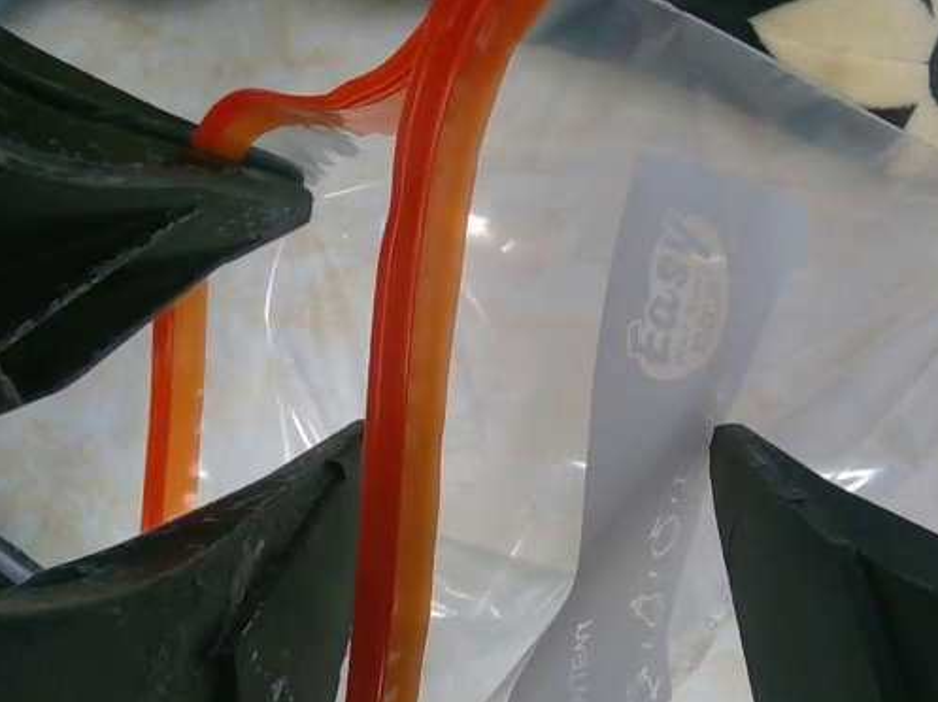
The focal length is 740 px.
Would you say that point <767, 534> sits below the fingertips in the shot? Yes
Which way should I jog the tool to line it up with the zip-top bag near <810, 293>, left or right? Right!
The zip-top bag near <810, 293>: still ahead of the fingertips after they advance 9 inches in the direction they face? No
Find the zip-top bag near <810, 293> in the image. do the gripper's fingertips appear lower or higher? Lower
